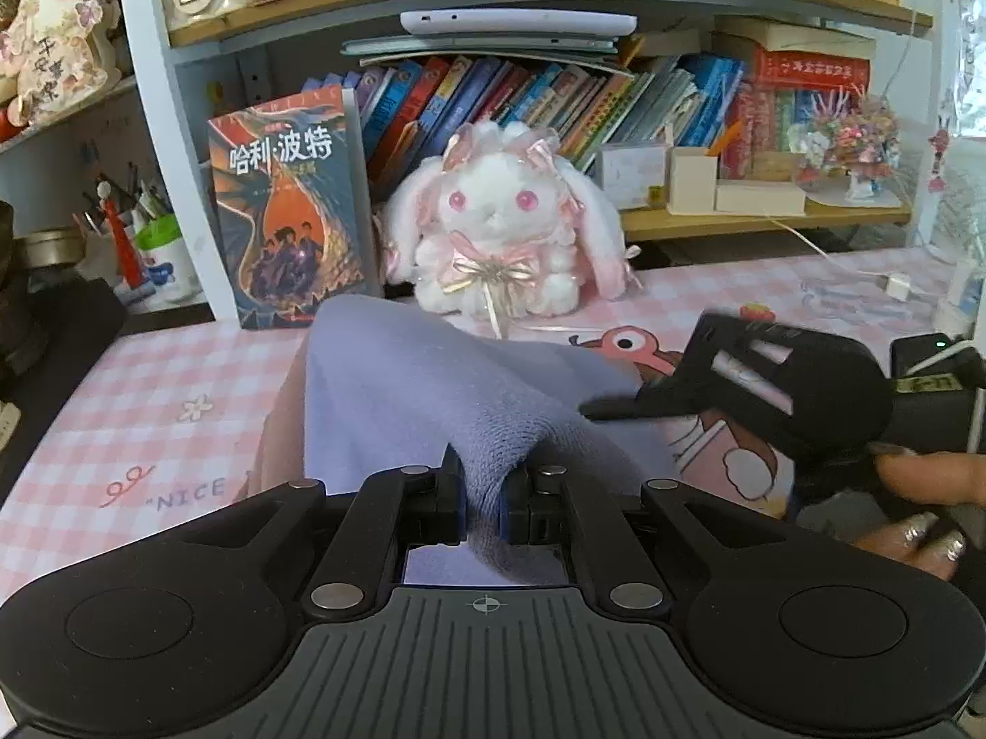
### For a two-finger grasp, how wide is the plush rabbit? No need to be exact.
The width across the plush rabbit works out to 8 in.

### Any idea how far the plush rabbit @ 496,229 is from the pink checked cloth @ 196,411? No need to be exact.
The plush rabbit @ 496,229 and the pink checked cloth @ 196,411 sit about 13 in from each other.

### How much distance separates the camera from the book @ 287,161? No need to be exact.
Judging by eye, the book @ 287,161 is 17 in from the camera.

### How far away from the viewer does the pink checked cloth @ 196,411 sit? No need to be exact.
The pink checked cloth @ 196,411 sits 16 in from the camera.

